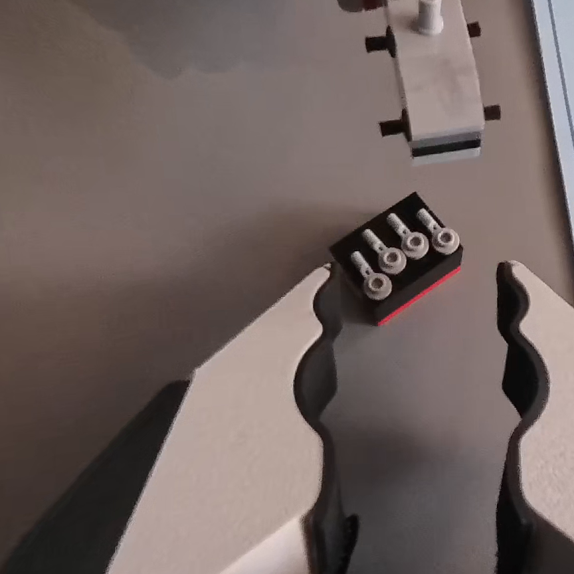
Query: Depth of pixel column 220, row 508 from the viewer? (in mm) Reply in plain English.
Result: Pixel column 220, row 508 appears at a camera distance of 74 mm.
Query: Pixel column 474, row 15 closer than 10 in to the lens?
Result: yes
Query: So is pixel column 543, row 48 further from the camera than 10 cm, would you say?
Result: yes
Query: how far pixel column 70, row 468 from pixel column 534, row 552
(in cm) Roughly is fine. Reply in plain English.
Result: The direct distance between pixel column 70, row 468 and pixel column 534, row 552 works out to 14 cm.
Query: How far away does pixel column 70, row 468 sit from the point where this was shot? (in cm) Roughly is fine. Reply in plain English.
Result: Pixel column 70, row 468 appears at a camera distance of 17 cm.
